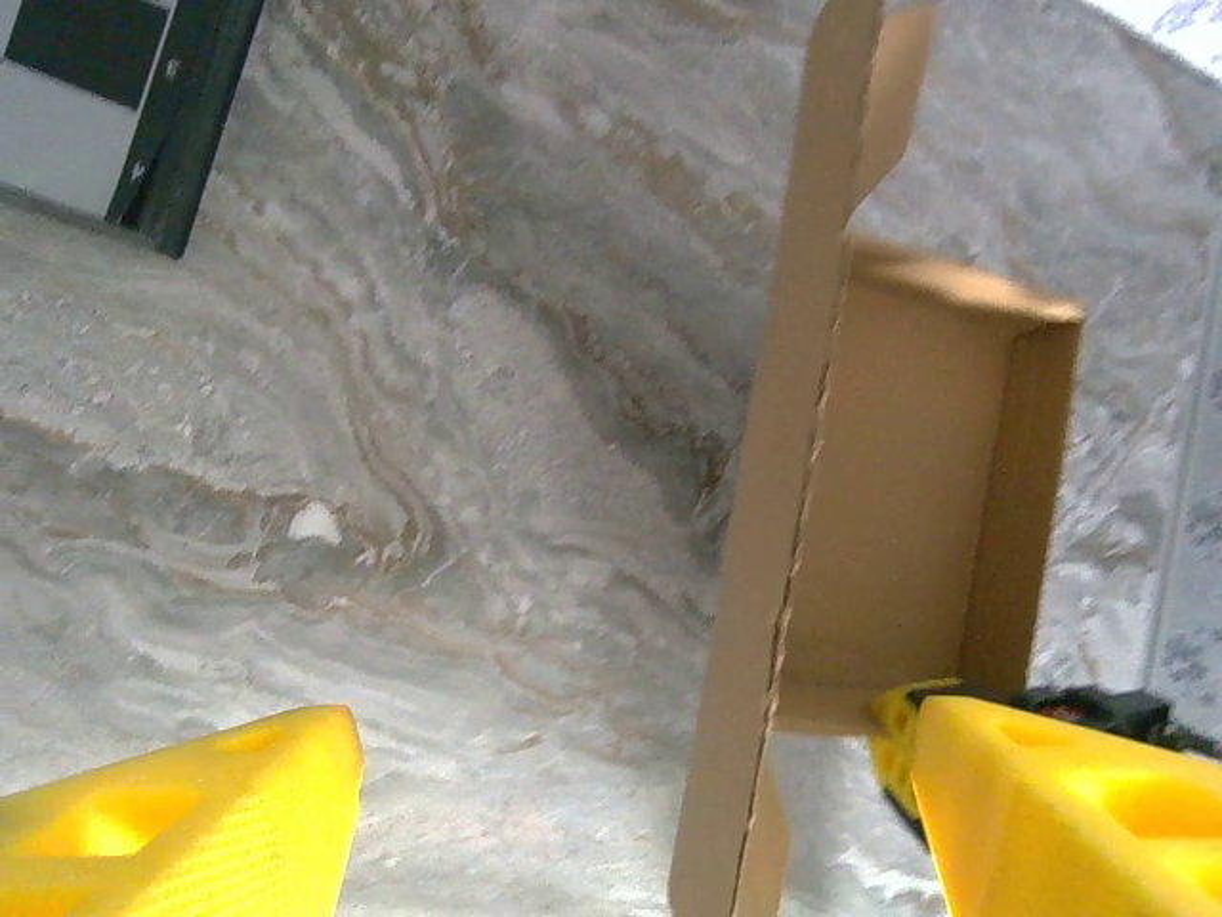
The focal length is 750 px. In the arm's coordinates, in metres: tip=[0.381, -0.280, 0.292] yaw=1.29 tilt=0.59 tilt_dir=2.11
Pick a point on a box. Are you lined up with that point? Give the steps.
Box: pixel (909, 411)
Going straight down, the gripper lands at: (383, 521)
Offset right in the image ≈ 0.234 m
Offset up in the image ≈ 0.049 m
Image right, in the arm's axes = (cos(yaw), sin(yaw)) = (cos(1.29), sin(1.29)) = (0.277, 0.961)
Image up, in the arm's axes = (-sin(yaw), cos(yaw)) = (-0.961, 0.277)
Move = offset right * image right + offset up * image up = 0.234 * (0.277, 0.961) + 0.049 * (-0.961, 0.277) = (0.018, 0.238) m
New position = tip + move = (0.381, -0.280) + (0.018, 0.238) = (0.399, -0.042) m
Length of the move = sqrt(0.018^2 + 0.238^2) = 0.239 m
Lined up (within 0.02 m)? 0.239 >= 0.02, so no
